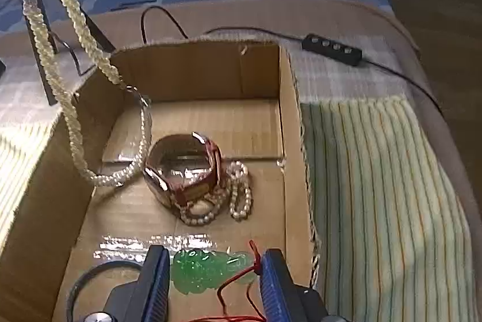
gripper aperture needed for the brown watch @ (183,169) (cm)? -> Just about 5.7 centimetres.
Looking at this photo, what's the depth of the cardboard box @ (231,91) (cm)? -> Close to 32.5 centimetres.
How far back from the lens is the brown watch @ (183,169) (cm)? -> The depth is 28.0 centimetres.
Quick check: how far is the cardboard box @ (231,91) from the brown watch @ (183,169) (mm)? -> My estimate is 94 millimetres.
